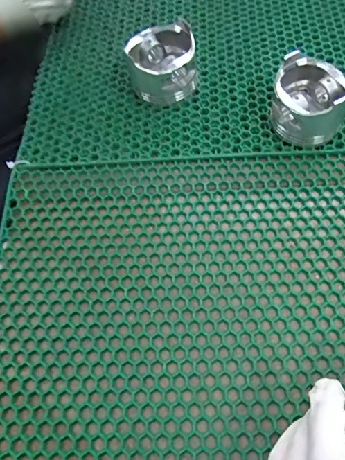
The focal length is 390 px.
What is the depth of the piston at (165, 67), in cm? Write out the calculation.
Edges: (161, 25), (161, 106)
Real span ≈ 8.7 cm
Span in pixels = 106 - 25 = 81 px
Distance = focal length × real span / span in pixels = 390 × 8.7 / 81 = 41.9 cm
